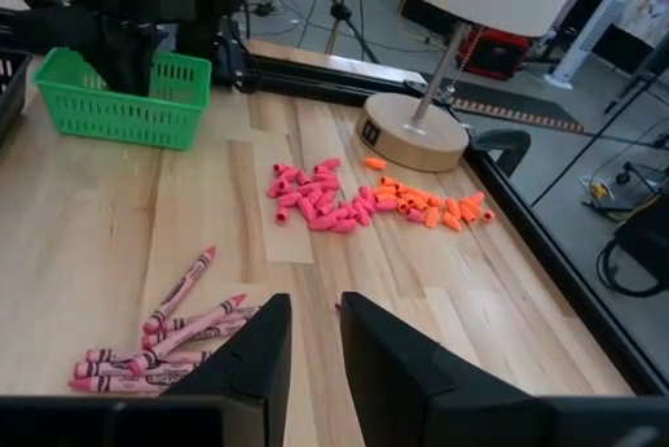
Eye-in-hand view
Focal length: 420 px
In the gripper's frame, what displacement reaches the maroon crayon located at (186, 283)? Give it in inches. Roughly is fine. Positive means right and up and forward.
(-3, -3, 7)
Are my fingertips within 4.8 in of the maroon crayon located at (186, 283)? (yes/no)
No.
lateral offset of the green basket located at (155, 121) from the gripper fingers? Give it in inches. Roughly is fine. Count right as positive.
-5
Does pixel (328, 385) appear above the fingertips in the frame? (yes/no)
No.
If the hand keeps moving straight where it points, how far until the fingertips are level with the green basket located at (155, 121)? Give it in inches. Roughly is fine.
12
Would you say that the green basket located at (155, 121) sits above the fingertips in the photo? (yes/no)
Yes.
